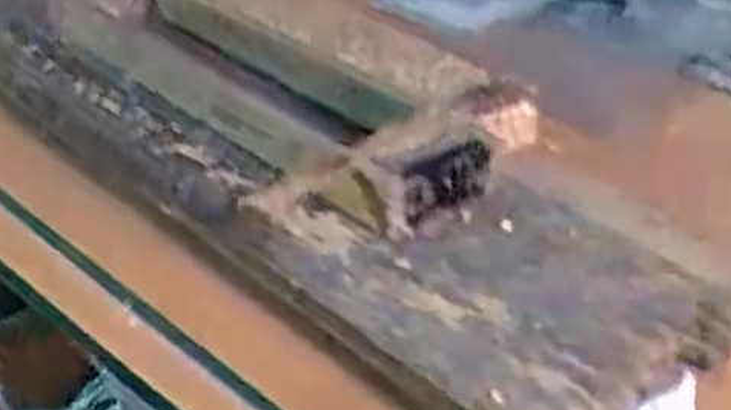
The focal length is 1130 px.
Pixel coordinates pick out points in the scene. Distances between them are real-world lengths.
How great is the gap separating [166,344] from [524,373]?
214 millimetres

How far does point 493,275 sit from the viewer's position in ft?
2.02

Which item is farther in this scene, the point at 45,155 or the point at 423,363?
the point at 45,155

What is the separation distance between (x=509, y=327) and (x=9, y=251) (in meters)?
0.36

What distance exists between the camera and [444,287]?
596 mm

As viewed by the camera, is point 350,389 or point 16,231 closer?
point 350,389

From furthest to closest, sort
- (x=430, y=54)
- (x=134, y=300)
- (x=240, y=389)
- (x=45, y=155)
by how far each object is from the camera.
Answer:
(x=45, y=155), (x=430, y=54), (x=134, y=300), (x=240, y=389)

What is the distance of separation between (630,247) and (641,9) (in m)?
0.45

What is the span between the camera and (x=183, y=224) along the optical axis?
27.52 inches

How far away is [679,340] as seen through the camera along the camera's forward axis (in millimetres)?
564

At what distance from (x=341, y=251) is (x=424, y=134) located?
85mm

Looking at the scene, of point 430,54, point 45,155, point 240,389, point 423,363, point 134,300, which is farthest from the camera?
point 45,155

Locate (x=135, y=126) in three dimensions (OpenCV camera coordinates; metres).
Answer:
(-0.154, -0.052, 0.780)

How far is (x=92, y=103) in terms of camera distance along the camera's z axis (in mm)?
800

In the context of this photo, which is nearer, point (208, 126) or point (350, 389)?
point (350, 389)

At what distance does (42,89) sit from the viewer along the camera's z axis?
839mm

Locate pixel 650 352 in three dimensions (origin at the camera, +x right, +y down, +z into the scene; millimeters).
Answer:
(144, 75, 562)

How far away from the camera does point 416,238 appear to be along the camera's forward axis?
2.092 ft

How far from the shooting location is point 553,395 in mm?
519

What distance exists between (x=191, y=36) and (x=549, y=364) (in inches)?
18.60

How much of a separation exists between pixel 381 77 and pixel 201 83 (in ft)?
0.43

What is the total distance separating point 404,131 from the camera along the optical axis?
66.3 cm

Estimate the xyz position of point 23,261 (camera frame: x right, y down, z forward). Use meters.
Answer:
(-0.216, 0.036, 0.737)
